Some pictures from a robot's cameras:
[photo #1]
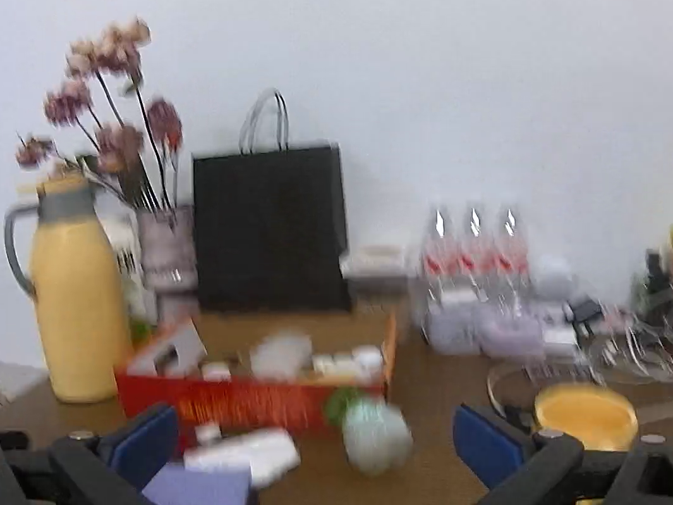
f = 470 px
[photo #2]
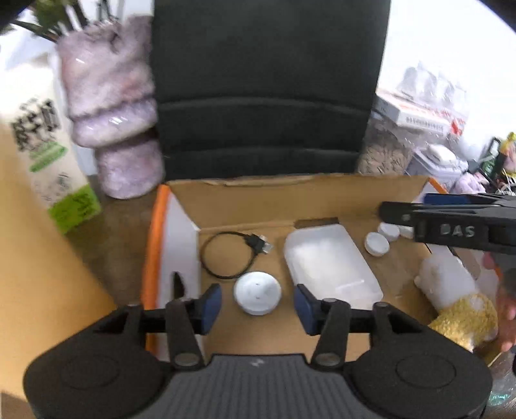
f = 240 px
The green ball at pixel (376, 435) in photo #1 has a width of 6.3 cm.
